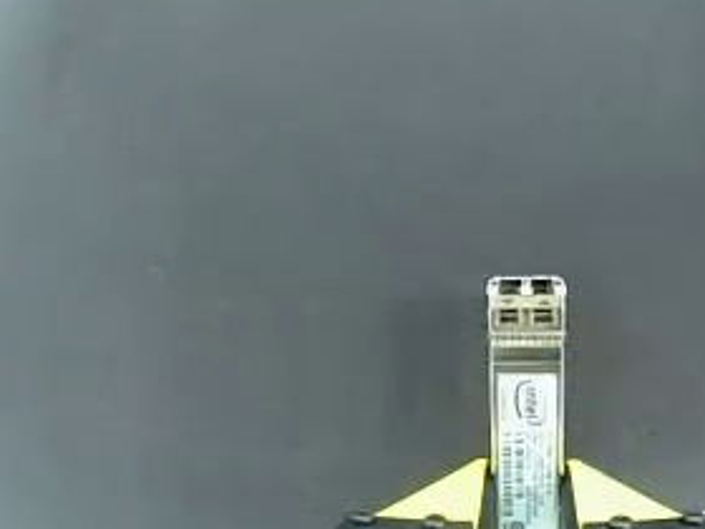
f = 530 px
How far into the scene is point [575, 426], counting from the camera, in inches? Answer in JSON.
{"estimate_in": 4.0}
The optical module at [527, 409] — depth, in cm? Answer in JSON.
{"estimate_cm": 9.3}
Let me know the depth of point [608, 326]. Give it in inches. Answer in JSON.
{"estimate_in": 4.0}
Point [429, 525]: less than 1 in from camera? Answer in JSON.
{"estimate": false}
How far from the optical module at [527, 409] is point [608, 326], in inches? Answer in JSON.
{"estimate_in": 1.1}
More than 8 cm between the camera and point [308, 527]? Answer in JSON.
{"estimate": true}
